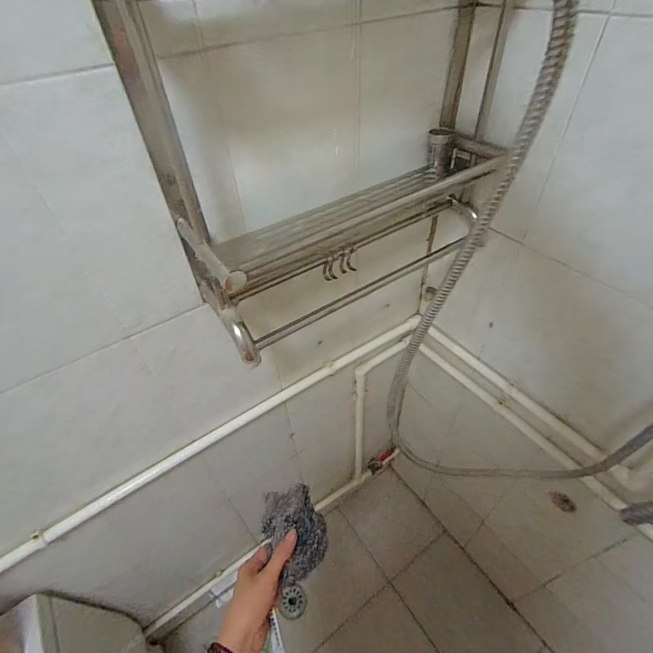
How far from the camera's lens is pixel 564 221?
553 millimetres

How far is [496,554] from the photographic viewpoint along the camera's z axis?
3.977 ft

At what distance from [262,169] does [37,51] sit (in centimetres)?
23.7

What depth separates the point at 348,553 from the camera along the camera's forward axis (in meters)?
1.361

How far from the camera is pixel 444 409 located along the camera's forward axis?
3.285ft

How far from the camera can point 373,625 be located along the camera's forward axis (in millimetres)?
1250

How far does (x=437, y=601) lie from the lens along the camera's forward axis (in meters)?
1.260

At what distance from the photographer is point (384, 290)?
0.802m

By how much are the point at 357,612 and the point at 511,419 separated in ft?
3.139

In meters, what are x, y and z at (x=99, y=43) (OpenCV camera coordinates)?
(-0.200, -0.250, 0.328)

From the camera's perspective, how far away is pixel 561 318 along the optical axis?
2.070 ft

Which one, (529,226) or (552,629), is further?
(552,629)

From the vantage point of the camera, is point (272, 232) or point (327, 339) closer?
point (272, 232)

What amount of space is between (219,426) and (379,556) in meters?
0.983

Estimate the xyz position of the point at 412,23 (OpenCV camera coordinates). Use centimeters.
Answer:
(11.2, -39.5, 48.5)

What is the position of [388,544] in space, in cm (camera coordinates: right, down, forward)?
(22.8, 79.7, 136.2)

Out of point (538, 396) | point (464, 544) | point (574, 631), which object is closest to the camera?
point (538, 396)

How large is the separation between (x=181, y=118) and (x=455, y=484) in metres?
1.198

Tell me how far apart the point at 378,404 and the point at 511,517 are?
0.505 metres

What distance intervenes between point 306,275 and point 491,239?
330 mm

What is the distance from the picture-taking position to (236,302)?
502 mm

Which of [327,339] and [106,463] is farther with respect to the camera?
[327,339]

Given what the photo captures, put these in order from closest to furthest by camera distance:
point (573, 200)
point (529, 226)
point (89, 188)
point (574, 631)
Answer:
point (89, 188) < point (573, 200) < point (529, 226) < point (574, 631)
